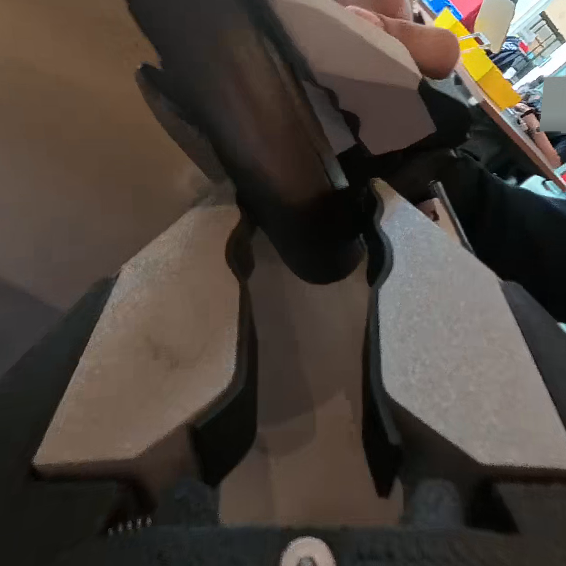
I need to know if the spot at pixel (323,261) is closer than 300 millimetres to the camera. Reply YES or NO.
YES.
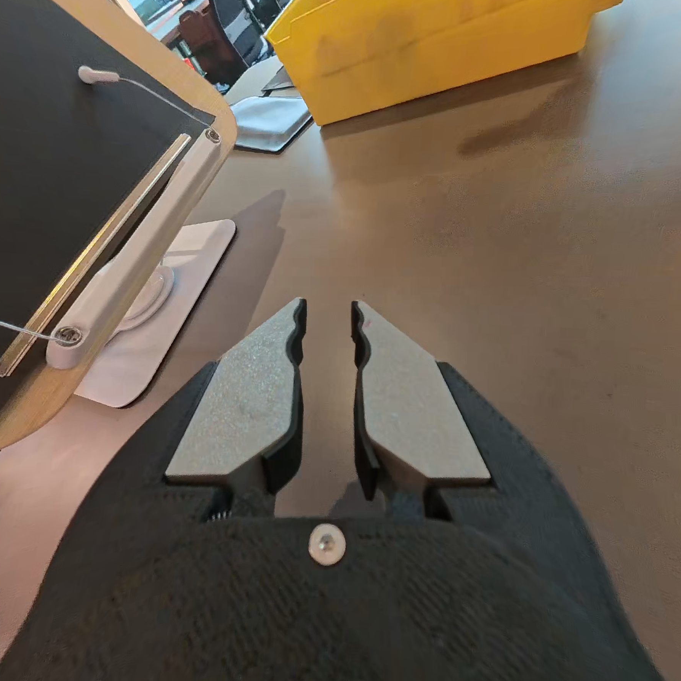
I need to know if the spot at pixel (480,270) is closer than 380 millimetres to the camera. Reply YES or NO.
YES.
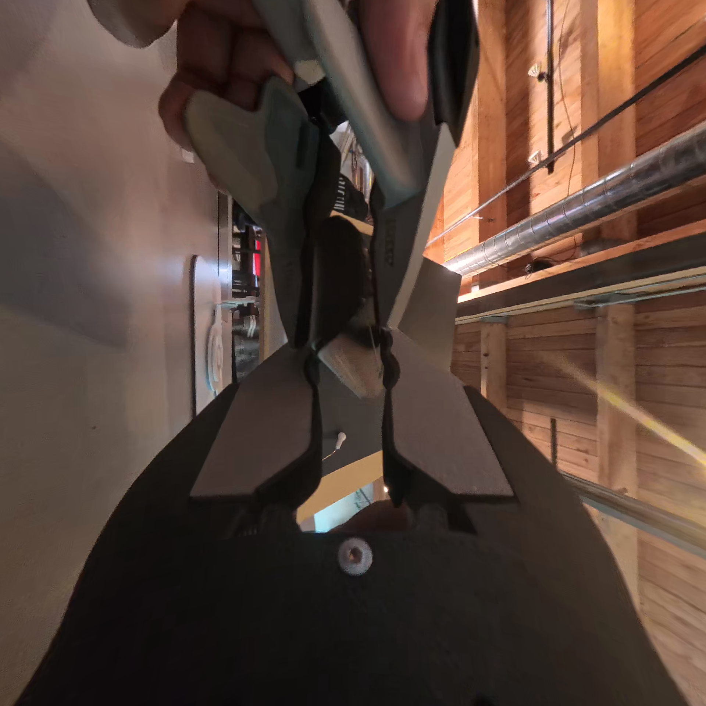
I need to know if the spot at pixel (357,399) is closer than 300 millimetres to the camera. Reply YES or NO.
NO.
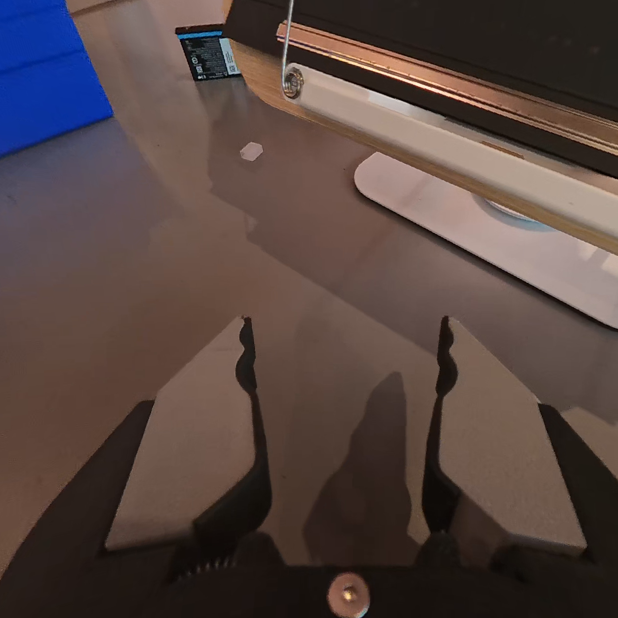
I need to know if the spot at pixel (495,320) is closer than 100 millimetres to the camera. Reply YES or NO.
NO.
